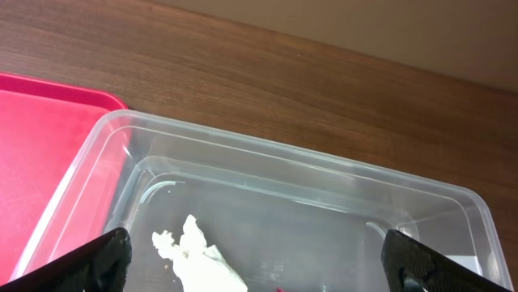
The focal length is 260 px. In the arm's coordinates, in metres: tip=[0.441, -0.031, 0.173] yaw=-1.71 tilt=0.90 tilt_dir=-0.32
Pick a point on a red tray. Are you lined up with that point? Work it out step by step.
Red tray: at (51, 112)
Going straight down, the gripper lands at: (219, 259)
Error right in the picture ≈ -0.188 m
Error up in the picture ≈ 0.143 m
Picture right, in the arm's axes = (cos(yaw), sin(yaw)) = (cos(-1.71), sin(-1.71)) = (-0.139, -0.990)
Picture up, in the arm's axes = (-sin(yaw), cos(yaw)) = (0.990, -0.139)
Move = error right × picture right + error up × picture up = -0.188 × (-0.139, -0.990) + 0.143 × (0.990, -0.139) = (0.168, 0.166) m
Target = tip + move = (0.441, -0.031) + (0.168, 0.166) = (0.609, 0.135) m
Distance to move = √(0.168² + 0.166²) = 0.236 m
Lined up (within 0.02 m)? 0.236 ≥ 0.02, so no
